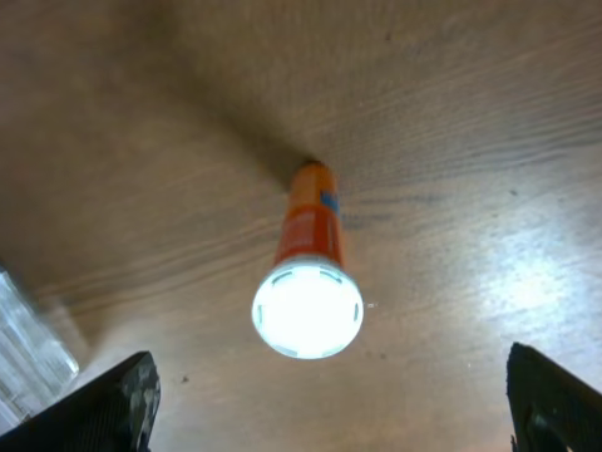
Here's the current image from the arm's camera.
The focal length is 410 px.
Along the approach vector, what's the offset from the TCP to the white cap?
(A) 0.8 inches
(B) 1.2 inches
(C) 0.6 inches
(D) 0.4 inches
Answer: B
